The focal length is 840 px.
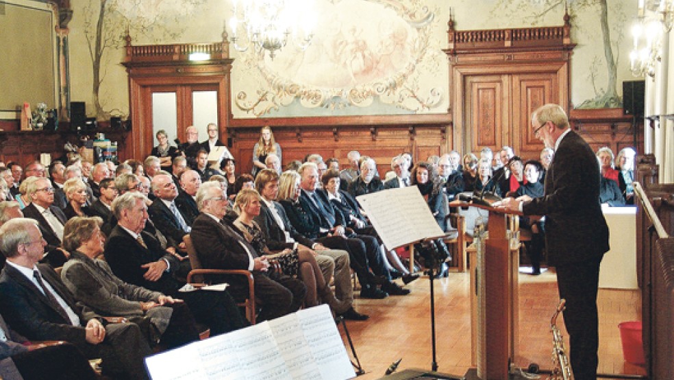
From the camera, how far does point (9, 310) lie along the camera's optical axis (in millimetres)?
4098

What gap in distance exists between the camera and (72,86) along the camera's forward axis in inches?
548

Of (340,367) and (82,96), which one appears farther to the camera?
(82,96)

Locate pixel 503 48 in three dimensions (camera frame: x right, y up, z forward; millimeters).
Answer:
(2460, 2086, 12438)

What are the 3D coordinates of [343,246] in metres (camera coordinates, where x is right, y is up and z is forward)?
(0.06, -0.51, 7.63)

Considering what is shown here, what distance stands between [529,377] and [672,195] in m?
1.71

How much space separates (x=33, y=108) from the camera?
13.5m

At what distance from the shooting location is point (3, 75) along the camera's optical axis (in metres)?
12.9

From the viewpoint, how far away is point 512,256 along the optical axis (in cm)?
510

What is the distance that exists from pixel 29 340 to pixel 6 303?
212mm

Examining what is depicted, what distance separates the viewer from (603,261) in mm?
7867

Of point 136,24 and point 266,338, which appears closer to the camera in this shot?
point 266,338

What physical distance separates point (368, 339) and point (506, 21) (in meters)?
7.59

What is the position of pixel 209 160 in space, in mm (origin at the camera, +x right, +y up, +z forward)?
(-1842, 430, 12156)

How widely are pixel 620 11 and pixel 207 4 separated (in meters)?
6.23

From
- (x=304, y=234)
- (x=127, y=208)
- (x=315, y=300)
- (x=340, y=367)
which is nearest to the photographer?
(x=340, y=367)

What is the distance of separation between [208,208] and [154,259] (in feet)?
1.68

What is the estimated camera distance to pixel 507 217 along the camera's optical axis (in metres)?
8.62

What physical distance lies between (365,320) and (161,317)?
2.41 meters

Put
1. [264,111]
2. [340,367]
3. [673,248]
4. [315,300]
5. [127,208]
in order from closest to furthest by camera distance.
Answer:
[673,248]
[340,367]
[127,208]
[315,300]
[264,111]

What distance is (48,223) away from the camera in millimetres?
6641

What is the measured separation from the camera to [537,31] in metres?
12.3

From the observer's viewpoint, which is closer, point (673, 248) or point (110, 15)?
point (673, 248)
